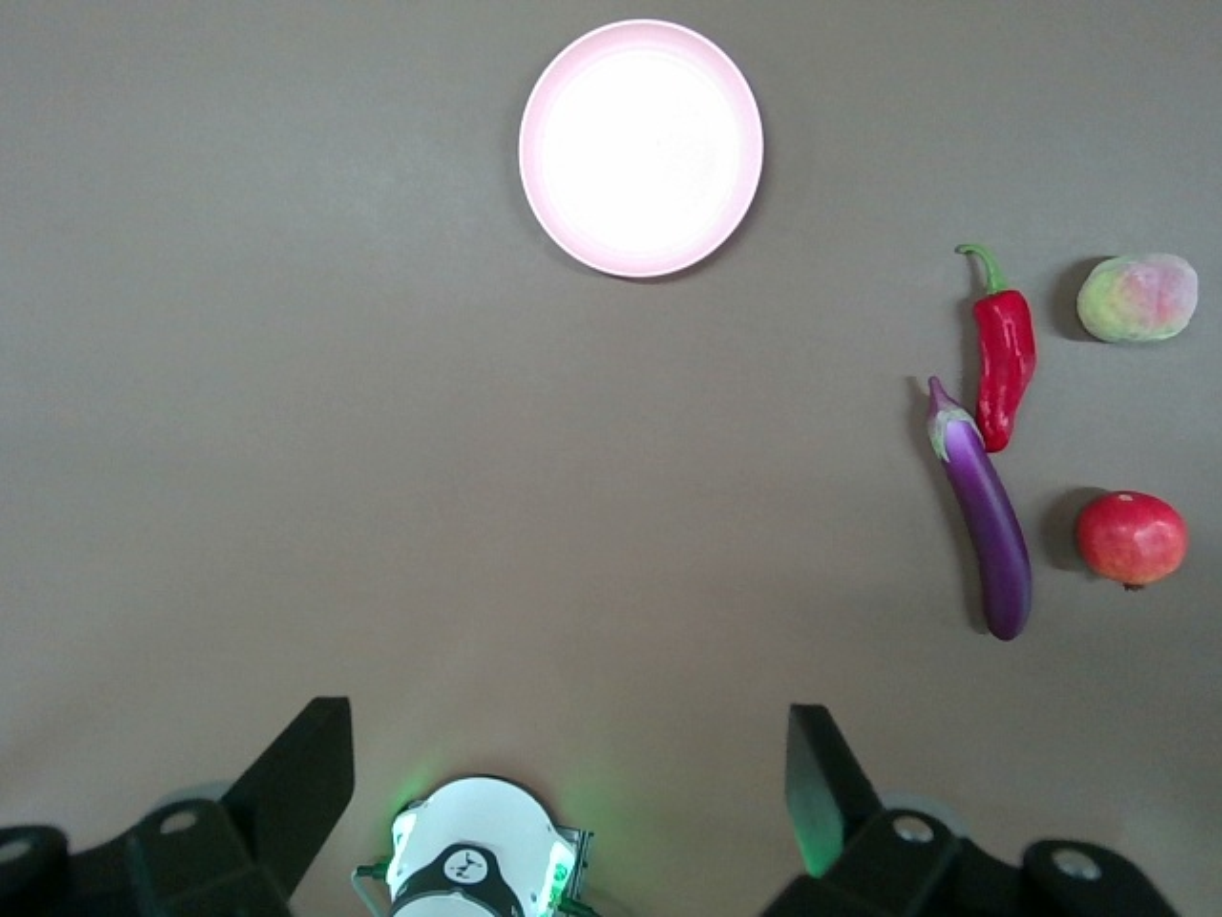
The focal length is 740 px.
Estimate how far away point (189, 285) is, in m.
0.663
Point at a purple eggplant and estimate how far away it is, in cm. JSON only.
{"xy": [957, 440], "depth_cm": 62.0}
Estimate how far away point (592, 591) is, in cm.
70.0
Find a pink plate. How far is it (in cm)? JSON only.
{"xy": [642, 134], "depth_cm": 60.9}
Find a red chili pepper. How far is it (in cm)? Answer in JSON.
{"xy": [1003, 316], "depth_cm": 59.9}
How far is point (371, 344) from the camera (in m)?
0.665
